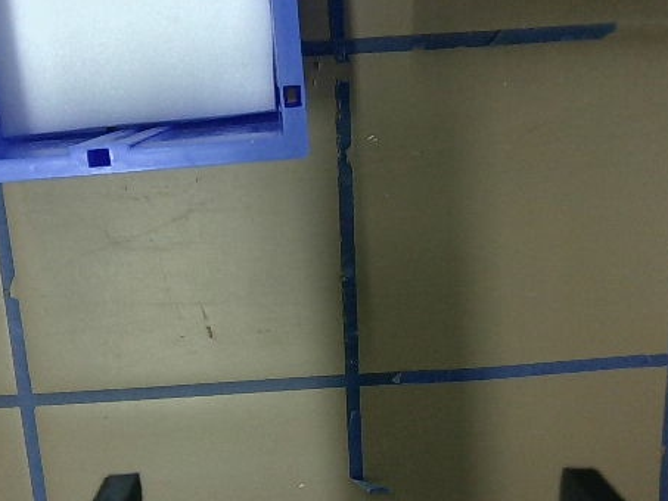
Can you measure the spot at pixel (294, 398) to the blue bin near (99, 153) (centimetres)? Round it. 26 centimeters
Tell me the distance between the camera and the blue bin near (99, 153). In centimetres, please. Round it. 33 centimeters
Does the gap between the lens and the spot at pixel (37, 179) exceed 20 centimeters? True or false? true
